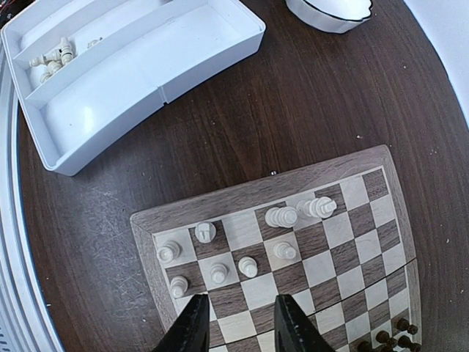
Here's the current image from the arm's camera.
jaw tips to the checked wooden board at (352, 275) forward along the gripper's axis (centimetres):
10.0
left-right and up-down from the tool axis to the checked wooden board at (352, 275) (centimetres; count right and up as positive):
11.5, -9.7
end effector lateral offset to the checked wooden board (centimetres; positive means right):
11.5
